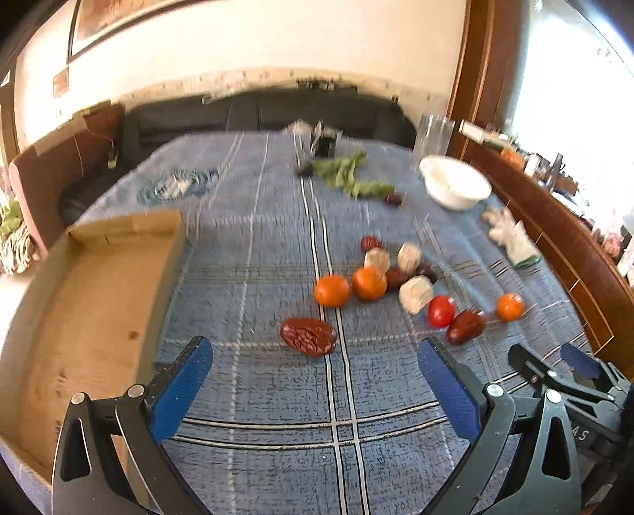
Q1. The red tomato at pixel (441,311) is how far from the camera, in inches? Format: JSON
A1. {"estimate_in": 7.9}

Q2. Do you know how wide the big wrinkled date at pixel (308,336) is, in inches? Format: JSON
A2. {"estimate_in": 1.1}

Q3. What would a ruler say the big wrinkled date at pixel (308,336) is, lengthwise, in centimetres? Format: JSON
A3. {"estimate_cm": 4.5}

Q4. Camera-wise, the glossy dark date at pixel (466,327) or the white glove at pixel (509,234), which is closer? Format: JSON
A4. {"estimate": "glossy dark date"}

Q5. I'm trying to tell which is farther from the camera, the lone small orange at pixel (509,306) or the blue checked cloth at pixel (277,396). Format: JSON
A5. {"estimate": "lone small orange"}

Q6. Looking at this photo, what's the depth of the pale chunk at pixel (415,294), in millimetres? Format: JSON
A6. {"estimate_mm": 210}

